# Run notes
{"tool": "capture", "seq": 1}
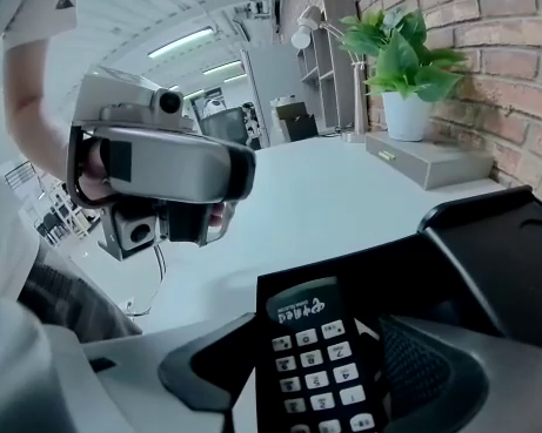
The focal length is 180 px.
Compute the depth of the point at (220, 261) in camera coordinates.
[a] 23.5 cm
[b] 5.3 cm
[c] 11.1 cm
[a]
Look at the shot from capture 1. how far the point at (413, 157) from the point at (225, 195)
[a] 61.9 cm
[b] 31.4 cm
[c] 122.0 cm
[b]
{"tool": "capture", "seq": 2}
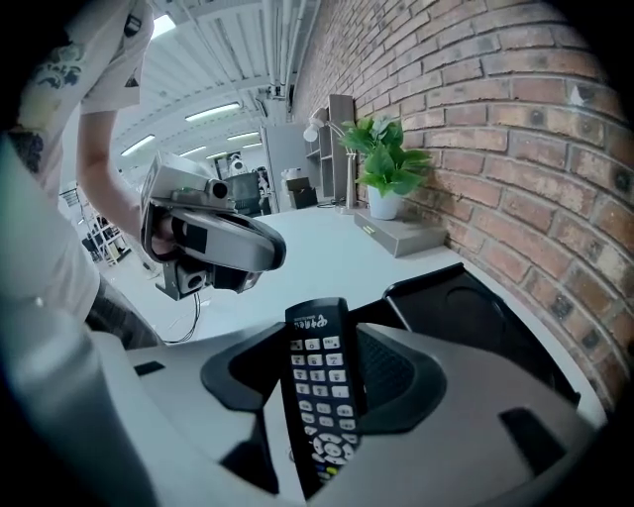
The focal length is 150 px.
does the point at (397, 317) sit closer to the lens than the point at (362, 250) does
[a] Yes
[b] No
[a]
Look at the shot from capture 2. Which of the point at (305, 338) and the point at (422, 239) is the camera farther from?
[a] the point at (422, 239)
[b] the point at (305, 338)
[a]
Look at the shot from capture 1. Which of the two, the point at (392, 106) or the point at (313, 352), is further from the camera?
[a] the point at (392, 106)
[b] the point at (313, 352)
[a]
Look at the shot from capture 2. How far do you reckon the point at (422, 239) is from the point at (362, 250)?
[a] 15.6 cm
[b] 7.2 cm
[a]
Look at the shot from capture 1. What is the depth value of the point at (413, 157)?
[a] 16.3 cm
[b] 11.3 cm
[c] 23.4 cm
[c]
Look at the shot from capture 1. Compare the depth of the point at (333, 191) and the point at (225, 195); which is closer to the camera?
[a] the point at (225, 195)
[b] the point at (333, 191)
[a]
